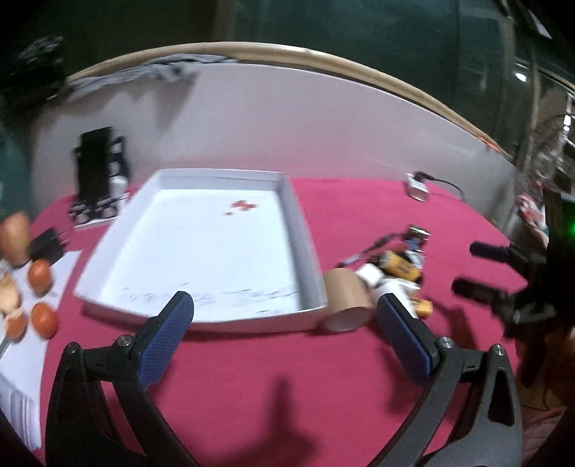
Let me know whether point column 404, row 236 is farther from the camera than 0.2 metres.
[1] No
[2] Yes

2

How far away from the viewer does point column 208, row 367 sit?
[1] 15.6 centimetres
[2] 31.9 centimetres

1

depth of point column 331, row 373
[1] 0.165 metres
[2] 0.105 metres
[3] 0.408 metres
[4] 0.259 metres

1

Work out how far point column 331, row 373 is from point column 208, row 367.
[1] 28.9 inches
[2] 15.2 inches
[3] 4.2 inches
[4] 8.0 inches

3

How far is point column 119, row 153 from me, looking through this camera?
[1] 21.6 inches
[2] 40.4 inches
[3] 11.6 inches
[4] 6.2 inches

3

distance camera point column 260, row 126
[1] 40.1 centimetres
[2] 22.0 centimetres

1

